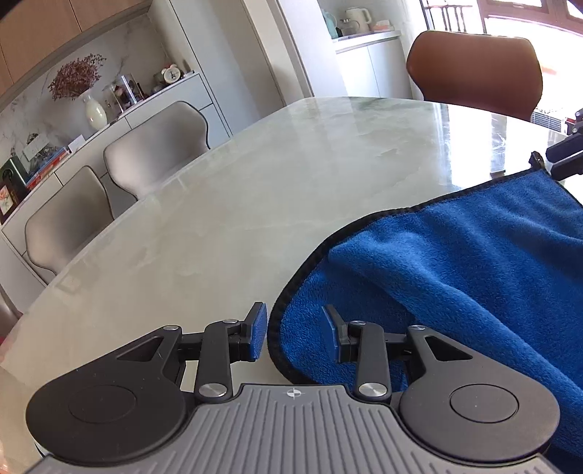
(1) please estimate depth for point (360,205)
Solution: ~26.6 centimetres
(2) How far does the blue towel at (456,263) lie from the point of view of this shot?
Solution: ~17.0 centimetres
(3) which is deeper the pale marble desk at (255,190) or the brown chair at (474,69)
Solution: The brown chair
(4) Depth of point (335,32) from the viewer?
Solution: ~157.2 centimetres
